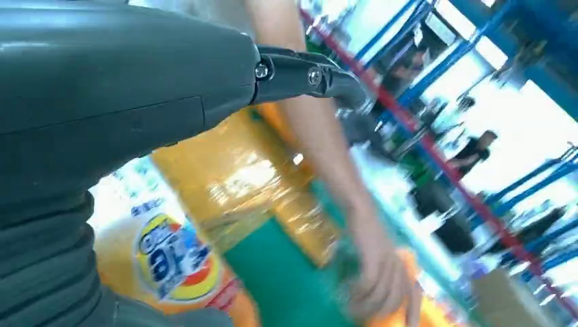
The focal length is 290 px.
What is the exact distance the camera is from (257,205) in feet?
1.381

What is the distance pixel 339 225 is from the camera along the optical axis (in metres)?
0.544
